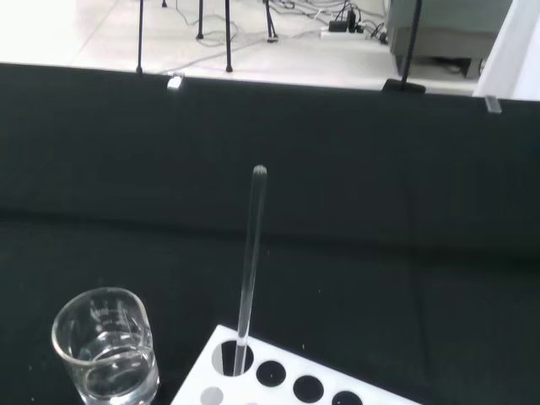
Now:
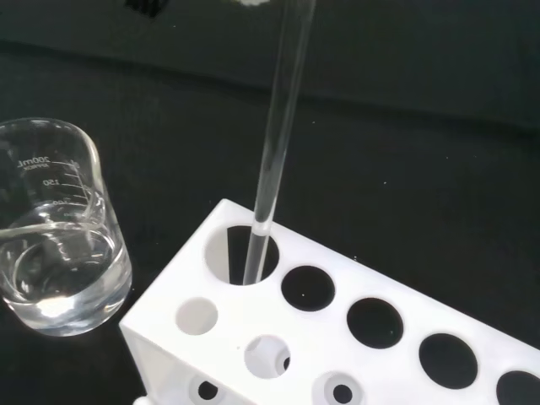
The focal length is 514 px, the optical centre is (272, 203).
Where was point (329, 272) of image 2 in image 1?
[282, 363]
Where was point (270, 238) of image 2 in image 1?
[247, 346]
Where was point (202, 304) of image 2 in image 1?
[213, 390]
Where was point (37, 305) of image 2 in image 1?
[109, 402]
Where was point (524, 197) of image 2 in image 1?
[411, 290]
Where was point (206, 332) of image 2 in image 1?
out of view
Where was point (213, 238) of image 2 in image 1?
[215, 350]
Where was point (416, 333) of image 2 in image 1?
[330, 392]
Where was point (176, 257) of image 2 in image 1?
[196, 364]
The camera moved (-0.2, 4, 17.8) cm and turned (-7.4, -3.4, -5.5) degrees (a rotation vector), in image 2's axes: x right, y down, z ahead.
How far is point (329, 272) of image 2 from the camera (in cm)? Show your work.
In image 1: (282, 363)
Lens distortion: small
Without the rotation = (282, 363) rotated by (7.4, 3.4, 5.5) degrees = (300, 295)
Shift in x = 300 - 329 = -29 px
Pixels from centre = 300 - 272 = 28 px
Depth = (focal length * move right - pixels from centre * move ahead) / shift = (514 * (-0.2) - 28 * 17.8) / (-29) = (-102.8 - 498.4) / (-29) = -601.2 / (-29) = 20.7 cm
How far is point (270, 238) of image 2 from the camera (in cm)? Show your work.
In image 1: (247, 346)
Lens distortion: small
Without the rotation = (247, 346) rotated by (7.4, 3.4, 5.5) degrees = (268, 275)
Shift in y = 275 - 238 = 37 px
Pixels from centre = 275 - 203 = 72 px
Depth = (focal length * move down - pixels from centre * move ahead) / shift = (514 * 4 - 72 * 17.8) / 37 = (2056 - 1281.6) / 37 = 774.4 / 37 = 20.9 cm
